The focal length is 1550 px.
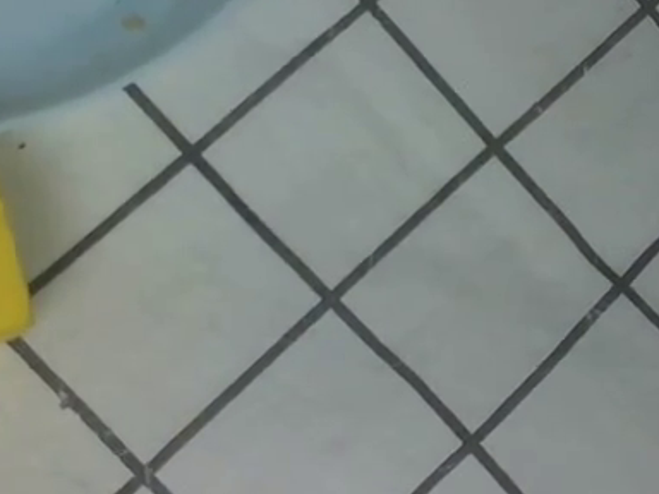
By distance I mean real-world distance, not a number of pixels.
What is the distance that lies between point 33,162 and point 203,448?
6.3 cm

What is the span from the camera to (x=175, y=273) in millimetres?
302

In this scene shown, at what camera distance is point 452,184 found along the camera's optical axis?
31.7 centimetres

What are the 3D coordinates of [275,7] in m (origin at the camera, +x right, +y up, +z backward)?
(-0.011, 0.048, -0.312)

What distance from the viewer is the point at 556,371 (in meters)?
0.317

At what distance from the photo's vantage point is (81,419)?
0.295 m

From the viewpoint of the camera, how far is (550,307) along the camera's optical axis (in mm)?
318

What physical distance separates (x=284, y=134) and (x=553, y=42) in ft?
0.205

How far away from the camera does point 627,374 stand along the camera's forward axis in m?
0.320

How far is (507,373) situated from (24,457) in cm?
9.5

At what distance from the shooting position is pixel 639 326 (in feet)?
1.057

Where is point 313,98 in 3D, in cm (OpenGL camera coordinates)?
(-0.3, 3.0, -31.2)

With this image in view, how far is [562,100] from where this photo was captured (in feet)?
1.064

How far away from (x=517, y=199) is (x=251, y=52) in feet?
0.206

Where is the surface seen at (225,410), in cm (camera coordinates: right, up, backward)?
(-2.0, -3.1, -30.1)

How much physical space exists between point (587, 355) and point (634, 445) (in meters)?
0.021

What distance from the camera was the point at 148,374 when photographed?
0.299 m
